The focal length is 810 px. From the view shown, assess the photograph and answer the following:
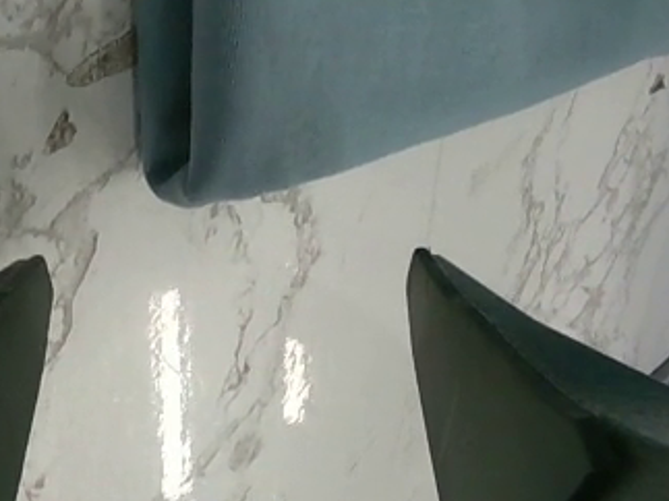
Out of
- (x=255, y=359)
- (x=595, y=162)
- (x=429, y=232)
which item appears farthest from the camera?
(x=595, y=162)

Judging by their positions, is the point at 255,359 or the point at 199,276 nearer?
the point at 199,276

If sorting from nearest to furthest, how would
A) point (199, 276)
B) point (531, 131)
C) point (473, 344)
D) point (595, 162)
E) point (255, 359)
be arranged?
point (473, 344)
point (199, 276)
point (255, 359)
point (531, 131)
point (595, 162)

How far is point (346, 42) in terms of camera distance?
0.535ft

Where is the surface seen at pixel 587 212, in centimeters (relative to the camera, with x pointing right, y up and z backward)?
(10.9, 1.7, -36.8)

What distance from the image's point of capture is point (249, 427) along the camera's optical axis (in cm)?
23.9

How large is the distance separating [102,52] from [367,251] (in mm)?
119

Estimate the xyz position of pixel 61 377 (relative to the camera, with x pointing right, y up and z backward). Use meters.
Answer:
(-0.060, -0.028, -0.176)

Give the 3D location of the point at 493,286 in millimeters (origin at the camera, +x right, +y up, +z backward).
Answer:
(61, -13, -326)

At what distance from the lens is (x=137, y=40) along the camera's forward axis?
0.503 ft

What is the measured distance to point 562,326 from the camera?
401mm

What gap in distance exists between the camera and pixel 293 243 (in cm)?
21.9

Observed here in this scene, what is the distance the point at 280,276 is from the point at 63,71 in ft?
0.31

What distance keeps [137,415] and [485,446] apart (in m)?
0.12

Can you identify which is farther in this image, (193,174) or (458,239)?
(458,239)

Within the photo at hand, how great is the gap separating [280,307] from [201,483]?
0.182 feet

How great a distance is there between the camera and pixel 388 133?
0.18 m

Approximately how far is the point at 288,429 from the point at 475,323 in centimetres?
15.4

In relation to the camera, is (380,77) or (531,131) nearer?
(380,77)

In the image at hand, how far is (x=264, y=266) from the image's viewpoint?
0.701ft

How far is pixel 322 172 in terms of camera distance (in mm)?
171

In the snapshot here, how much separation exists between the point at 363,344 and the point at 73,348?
0.12 metres

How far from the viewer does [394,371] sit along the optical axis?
293 mm
